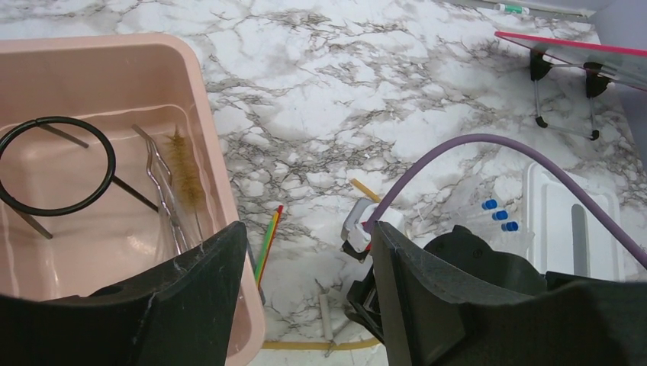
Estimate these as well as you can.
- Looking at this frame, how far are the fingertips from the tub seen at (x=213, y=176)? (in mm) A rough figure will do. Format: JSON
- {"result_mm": 160}
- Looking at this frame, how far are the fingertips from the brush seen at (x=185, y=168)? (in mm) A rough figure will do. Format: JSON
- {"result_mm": 270}
